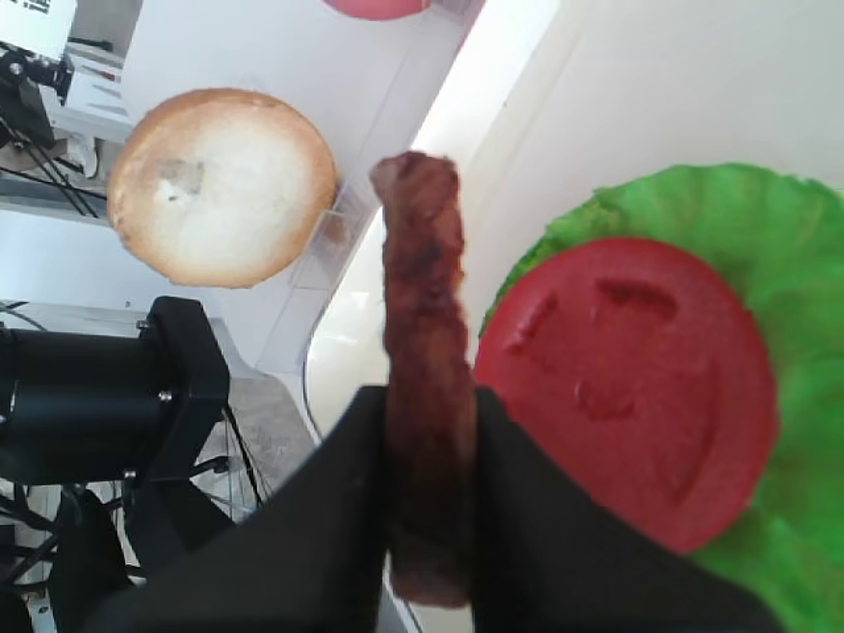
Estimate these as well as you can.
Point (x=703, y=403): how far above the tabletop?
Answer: Its height is 3.1 centimetres.
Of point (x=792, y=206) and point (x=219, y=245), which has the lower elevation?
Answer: Point (x=792, y=206) is lower.
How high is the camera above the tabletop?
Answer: It's 17.5 centimetres up.
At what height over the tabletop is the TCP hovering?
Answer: I'd estimate 9.2 centimetres.
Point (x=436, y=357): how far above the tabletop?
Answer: It's 11.2 centimetres up.
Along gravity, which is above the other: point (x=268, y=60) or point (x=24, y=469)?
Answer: Point (x=24, y=469) is higher.
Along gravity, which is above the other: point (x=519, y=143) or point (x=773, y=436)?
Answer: It's point (x=773, y=436).
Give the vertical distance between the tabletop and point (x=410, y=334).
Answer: Its height is 11.4 centimetres.
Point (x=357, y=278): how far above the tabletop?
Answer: It's 1.9 centimetres up.
